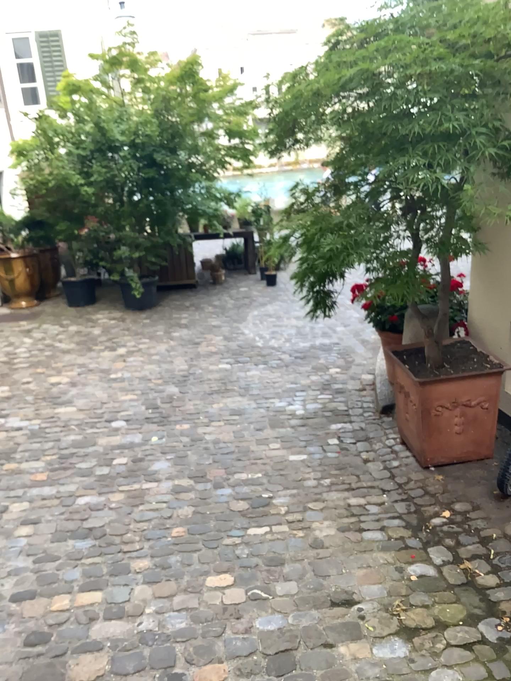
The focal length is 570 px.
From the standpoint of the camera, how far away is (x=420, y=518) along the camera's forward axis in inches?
106

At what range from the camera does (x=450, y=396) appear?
2982 millimetres

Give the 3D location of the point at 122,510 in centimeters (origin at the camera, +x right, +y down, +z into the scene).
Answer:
(-67, 90, 289)

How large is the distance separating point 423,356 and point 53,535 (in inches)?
82.7

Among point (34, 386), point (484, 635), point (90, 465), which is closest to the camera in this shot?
point (484, 635)

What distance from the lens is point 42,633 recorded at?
210 cm

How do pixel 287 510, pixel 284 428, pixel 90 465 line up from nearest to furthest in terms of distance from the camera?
pixel 287 510
pixel 90 465
pixel 284 428

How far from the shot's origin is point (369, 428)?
12.3 feet

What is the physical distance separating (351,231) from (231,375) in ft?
8.50

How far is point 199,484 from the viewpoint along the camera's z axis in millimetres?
3133

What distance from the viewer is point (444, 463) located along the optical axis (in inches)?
124

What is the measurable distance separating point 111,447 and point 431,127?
2.63m

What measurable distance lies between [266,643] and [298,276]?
1.50m

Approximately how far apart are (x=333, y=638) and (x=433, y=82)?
2.07 metres

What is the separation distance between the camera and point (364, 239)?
248cm

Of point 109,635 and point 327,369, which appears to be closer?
point 109,635

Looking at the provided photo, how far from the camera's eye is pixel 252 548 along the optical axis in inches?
100

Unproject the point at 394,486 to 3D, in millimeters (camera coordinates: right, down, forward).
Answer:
(735, 811, 3008)

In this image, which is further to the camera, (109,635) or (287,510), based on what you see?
(287,510)

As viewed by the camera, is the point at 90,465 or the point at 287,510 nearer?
the point at 287,510

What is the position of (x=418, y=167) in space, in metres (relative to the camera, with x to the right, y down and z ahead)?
(0.65, -0.66, 2.27)

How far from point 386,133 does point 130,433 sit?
250 cm

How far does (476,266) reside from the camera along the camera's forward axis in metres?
3.58
